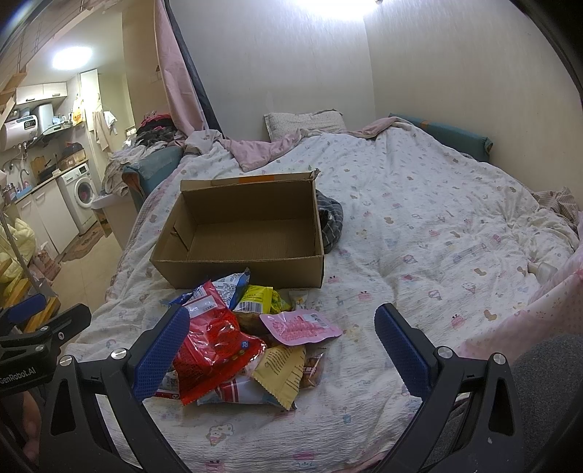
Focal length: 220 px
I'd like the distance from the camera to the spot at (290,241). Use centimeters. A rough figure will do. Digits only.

45

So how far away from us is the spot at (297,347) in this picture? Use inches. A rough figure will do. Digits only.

9

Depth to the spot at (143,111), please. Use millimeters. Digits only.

1348

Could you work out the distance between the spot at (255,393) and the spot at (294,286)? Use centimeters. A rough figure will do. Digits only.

20

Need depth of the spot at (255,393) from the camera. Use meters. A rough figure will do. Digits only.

0.18

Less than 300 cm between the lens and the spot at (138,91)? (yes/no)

yes

